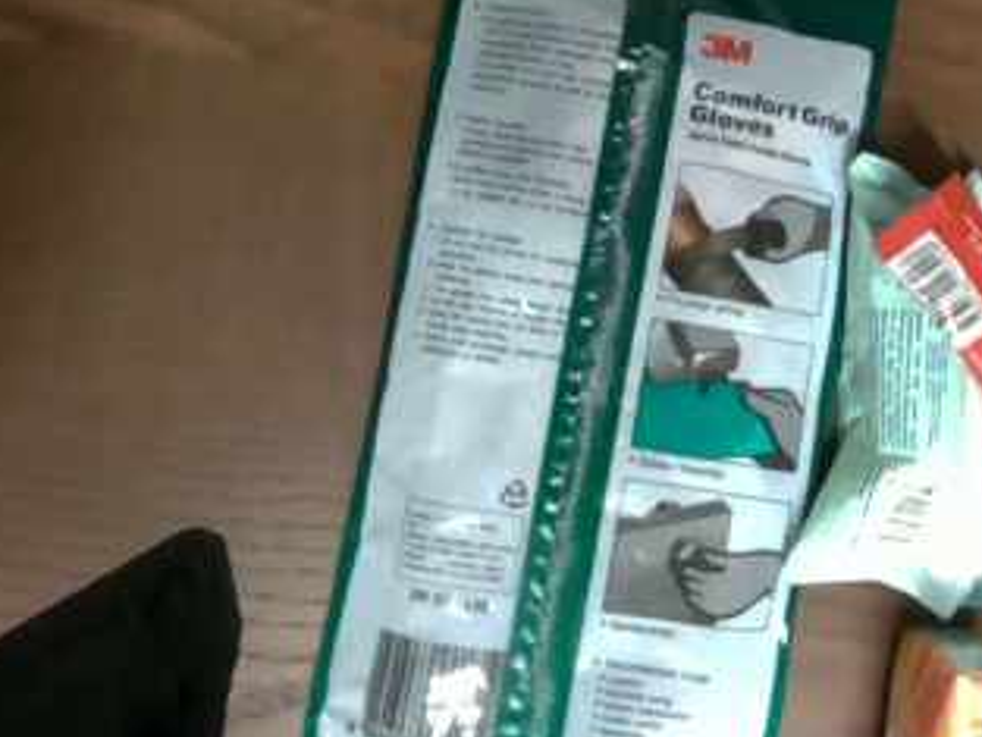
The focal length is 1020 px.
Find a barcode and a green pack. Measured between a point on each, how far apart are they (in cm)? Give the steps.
Barcode: pixel (431, 685), depth ≈ 28.7 cm
Green pack: pixel (556, 638), depth ≈ 29.1 cm
Offset across the image ≈ 3.7 cm
Depth offset = 29.1 − 28.7 = 0.4 cm
Distance = √(offset across the image² + depth offset²) = √(3.7² + 0.4²) = 3.7 cm
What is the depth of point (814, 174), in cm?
31.3
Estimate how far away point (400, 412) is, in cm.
29.6
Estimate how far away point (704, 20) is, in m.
0.313
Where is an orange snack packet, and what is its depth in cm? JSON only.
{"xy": [961, 735], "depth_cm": 26.4}
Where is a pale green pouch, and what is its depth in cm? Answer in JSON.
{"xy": [933, 512], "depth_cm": 28.8}
